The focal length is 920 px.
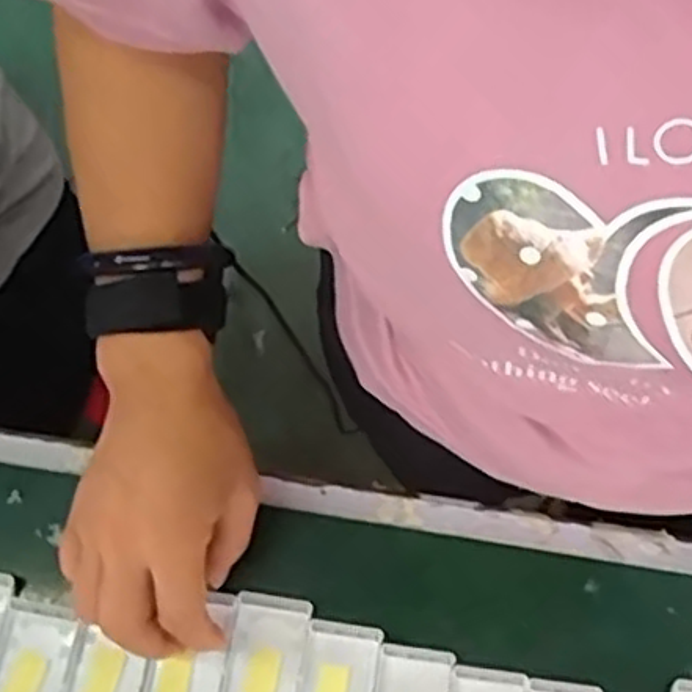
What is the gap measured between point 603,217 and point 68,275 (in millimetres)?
600

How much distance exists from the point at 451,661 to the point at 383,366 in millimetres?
158

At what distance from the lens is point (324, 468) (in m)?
1.225

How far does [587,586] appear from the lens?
49.7 cm

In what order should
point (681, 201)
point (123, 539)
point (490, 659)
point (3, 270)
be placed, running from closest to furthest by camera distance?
point (681, 201) → point (123, 539) → point (490, 659) → point (3, 270)

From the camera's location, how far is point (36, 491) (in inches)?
20.45

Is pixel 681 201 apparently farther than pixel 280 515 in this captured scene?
No

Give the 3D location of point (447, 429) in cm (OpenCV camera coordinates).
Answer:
(5.1, 4.2, 46.1)

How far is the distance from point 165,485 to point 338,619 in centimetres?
13.7

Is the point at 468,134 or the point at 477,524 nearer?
the point at 468,134

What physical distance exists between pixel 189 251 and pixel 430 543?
8.17 inches

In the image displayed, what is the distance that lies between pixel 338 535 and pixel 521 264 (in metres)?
0.296

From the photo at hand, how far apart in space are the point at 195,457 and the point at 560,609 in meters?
0.219

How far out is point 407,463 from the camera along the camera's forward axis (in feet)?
2.012

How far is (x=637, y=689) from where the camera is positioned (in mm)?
475

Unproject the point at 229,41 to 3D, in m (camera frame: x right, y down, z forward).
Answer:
(-0.041, -0.108, 0.334)

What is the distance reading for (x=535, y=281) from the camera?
0.783 ft

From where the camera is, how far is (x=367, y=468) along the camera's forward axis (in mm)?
1243

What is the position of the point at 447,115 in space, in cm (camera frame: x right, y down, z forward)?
(2.5, -5.6, 22.4)

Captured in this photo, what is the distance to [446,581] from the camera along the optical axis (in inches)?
19.42

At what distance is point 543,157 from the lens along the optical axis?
21.8 cm

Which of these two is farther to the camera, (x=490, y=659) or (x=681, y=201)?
(x=490, y=659)

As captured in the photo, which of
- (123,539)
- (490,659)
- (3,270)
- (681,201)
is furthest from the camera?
(3,270)
